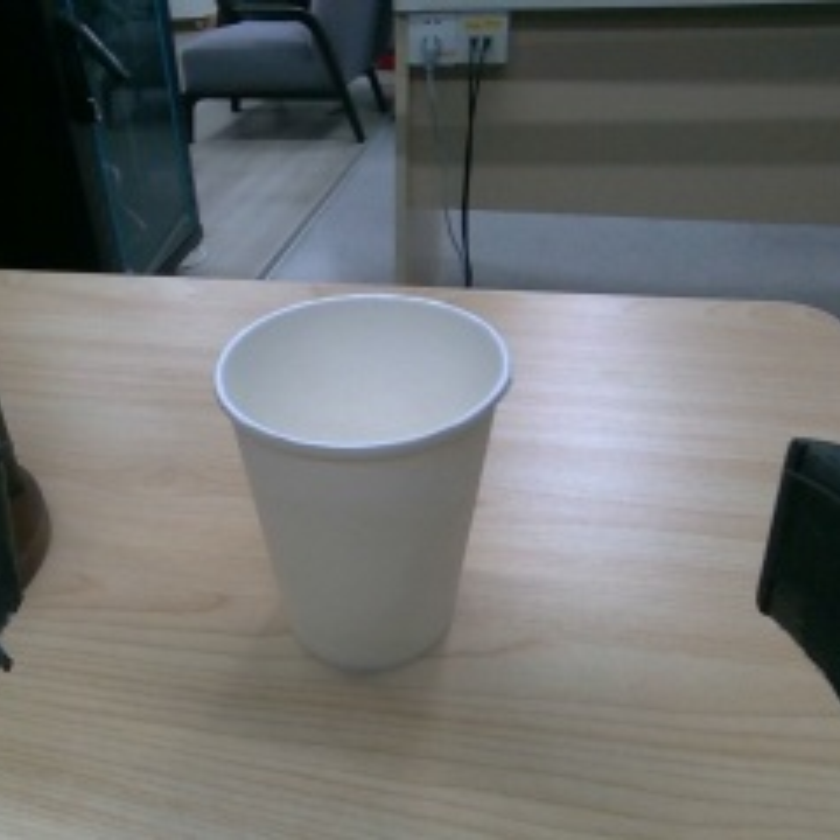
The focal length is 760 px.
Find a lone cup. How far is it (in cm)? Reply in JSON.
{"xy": [365, 474], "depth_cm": 17.0}
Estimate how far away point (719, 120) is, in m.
1.28
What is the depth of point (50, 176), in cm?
141.6
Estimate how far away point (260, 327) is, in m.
0.21
